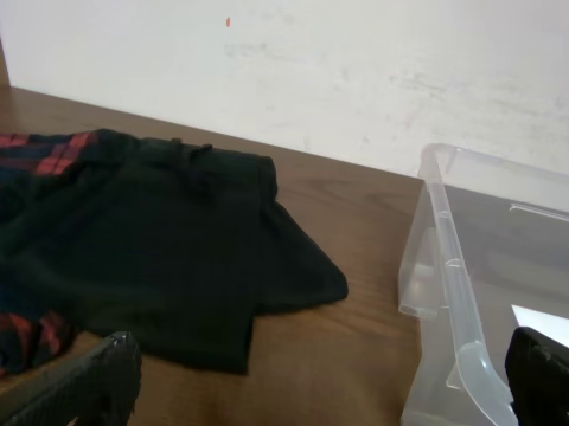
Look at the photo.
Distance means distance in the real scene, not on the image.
The distance of pixel [479, 150] from pixel [135, 65] is about 53.5 cm.
The camera is separated from pixel [525, 307] by 35.7 cm.
distance from pixel [166, 70] to pixel [286, 253] is roughly 39.6 cm
Seen from the camera, of pixel [166, 70] and pixel [286, 253] the further one is pixel [166, 70].
Of pixel [471, 294] and pixel [479, 150], the camera is closer to pixel [471, 294].
